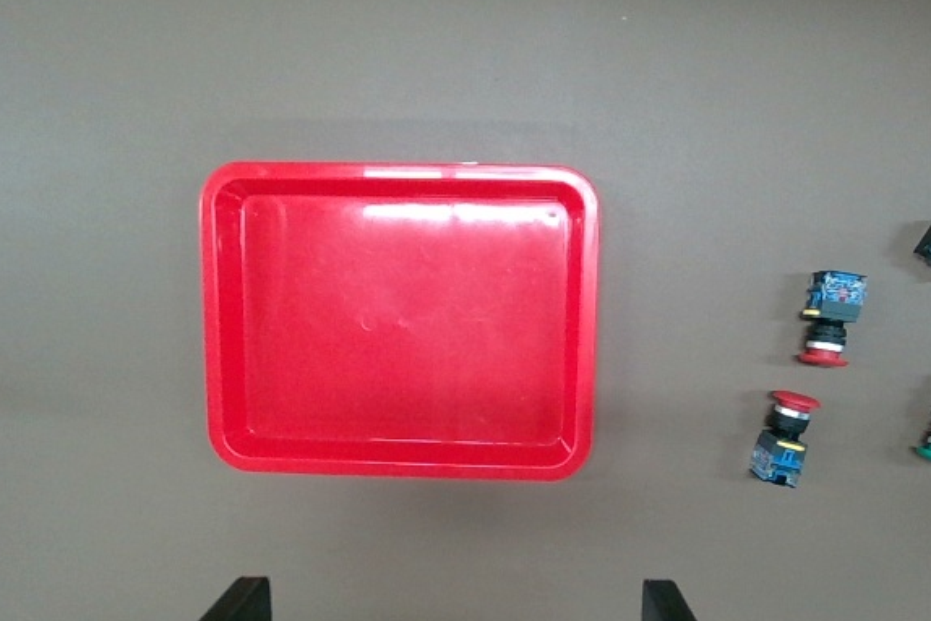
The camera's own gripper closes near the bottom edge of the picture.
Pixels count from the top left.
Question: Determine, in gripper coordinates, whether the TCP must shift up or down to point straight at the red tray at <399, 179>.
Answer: Up.

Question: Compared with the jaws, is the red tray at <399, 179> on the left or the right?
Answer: Left.

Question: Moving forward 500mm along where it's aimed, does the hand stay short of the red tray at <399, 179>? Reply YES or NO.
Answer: NO.

